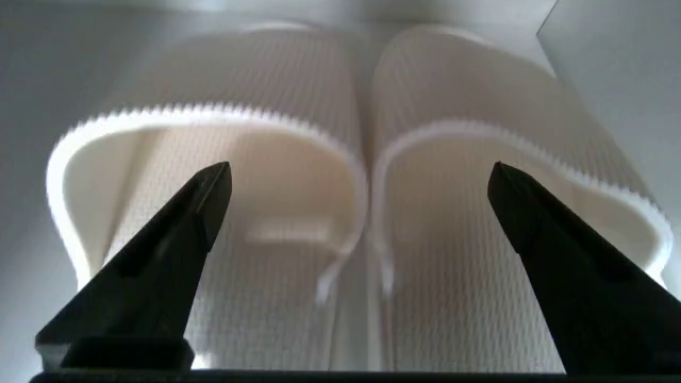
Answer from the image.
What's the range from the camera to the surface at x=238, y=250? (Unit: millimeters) 152mm
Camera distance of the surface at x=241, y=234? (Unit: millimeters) 157mm
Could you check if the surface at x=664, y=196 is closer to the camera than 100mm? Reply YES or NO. NO
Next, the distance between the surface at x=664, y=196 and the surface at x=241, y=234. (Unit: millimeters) 210mm
